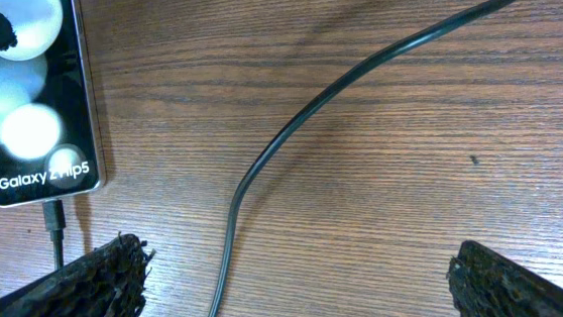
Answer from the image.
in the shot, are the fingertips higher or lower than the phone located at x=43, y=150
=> lower
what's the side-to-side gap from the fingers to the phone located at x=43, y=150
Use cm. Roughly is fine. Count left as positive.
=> 17
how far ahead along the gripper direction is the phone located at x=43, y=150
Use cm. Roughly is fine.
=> 11
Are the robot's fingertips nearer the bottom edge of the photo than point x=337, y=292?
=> no
